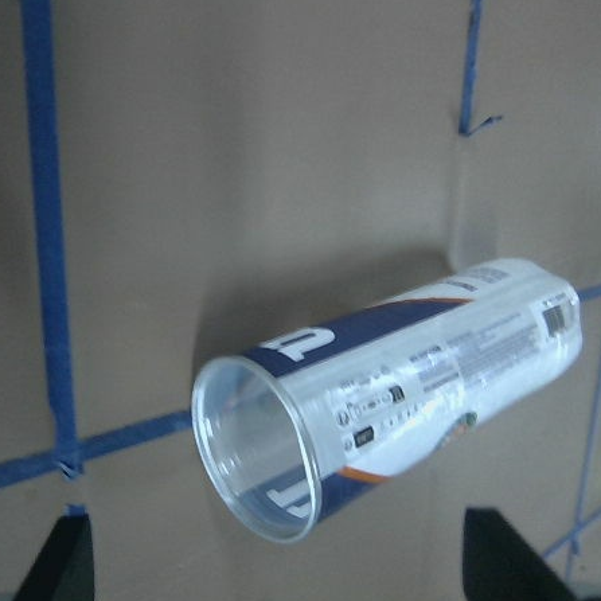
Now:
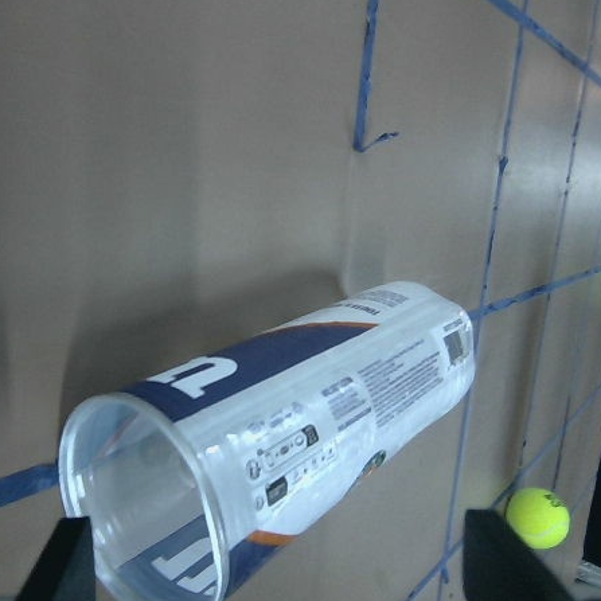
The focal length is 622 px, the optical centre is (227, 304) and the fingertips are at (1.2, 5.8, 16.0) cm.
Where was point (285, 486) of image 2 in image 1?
[372, 433]
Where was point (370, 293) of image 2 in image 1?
[473, 271]
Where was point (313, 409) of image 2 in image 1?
[401, 372]
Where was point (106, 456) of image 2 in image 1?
[231, 407]
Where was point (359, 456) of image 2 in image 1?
[446, 415]
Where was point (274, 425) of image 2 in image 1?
[363, 384]
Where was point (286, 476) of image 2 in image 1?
[372, 425]
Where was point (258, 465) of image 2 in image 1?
[347, 415]
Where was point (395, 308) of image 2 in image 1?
[494, 284]
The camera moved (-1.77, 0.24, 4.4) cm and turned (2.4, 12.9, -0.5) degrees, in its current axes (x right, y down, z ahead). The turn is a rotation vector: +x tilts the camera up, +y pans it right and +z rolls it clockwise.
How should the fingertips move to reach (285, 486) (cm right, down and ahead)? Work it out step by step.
In image 1: (372, 433)
Lens distortion: small
Without the rotation = (372, 433) rotated by (-2.4, -12.9, 0.5) degrees = (229, 457)
Shift in x = 229 - 285 = -56 px
Pixels from centre = 229 - 227 = 2 px
Depth = (focal length * move right - pixels from centre * move ahead) / shift = (622 * (-1.77) - 2 * 4.4) / (-56) = (-1100.94 - 8.8) / (-56) = -1109.74 / (-56) = 19.8 cm
Right of the camera = (x - centre x) * depth / focal length = (285 - 227) * 19.8 / 622 = 1.8 cm
Down from the camera = (y - centre y) * depth / focal length = (486 - 304) * 19.8 / 622 = 5.8 cm
From the fingertips = (right, down, depth) - fingertips = (1.8, 5.8, 19.8) - (1.2, 5.8, 16.0) = (0.6, 0.0, 3.8) cm
Would closing now pinch that exact spot? no
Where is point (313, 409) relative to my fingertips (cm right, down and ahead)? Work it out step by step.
In image 1: (401, 372)
Lens distortion: small
Without the rotation = (401, 372) rotated by (-2.4, -12.9, 0.5) degrees = (256, 397)
Shift in x = 256 - 313 = -57 px
Pixels from centre = 256 - 227 = 29 px
Depth = (focal length * move right - pixels from centre * move ahead) / shift = (622 * (-1.77) - 29 * 4.4) / (-57) = (-1100.94 - 127.6) / (-57) = -1228.54 / (-57) = 21.6 cm
Right of the camera = (x - centre x) * depth / focal length = (313 - 227) * 21.6 / 622 = 3.0 cm
Down from the camera = (y - centre y) * depth / focal length = (409 - 304) * 21.6 / 622 = 3.6 cm
From the fingertips = (right, down, depth) - fingertips = (3.0, 3.6, 21.6) - (1.2, 5.8, 16.0) = (1.8, -2.2, 5.6) cm
Would closing now pinch that exact spot? no
